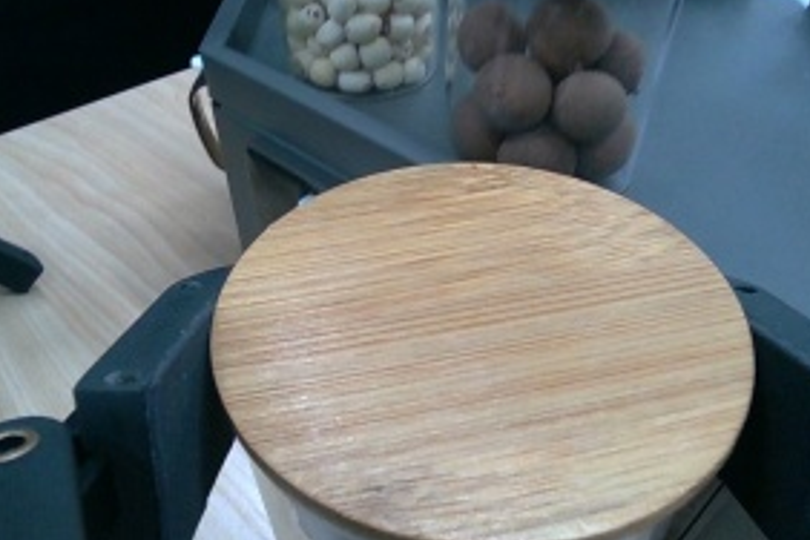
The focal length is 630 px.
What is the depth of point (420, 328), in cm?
6.1
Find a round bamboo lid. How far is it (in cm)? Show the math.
Pixel: (483, 354)
Edges: (213, 360), (751, 360)
Size in the image = 751 - 213 = 538 px
Actual size: about 5.0 cm
Distance = focal length * actual size / size in the image = 630 * 5.0 / 538 = 5.9 cm
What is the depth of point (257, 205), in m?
0.225
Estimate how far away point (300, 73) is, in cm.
22.4
